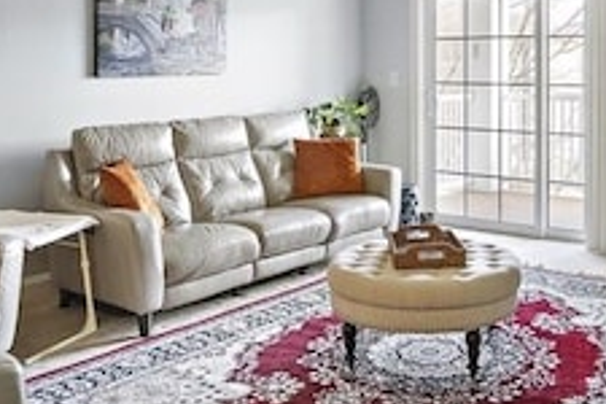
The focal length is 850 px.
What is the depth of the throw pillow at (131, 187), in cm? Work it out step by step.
Edges: (120, 160), (161, 225)
Real size ≈ 38.7 cm
Size in pixels = √((161 − 120)² + (225 − 160)²) = 77 px
Distance from the camera = focal length × real size / size in pixels = 850 × 38.7 / 77 = 427.2 cm
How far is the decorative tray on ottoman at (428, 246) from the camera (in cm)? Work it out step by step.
Edges: (390, 249), (466, 247)
Real size ≈ 31.2 cm
Size in pixels = √((466 − 390)² + (249 − 247)²) = 76 px
Distance from the camera = focal length × real size / size in pixels = 850 × 31.2 / 76 = 348.9 cm
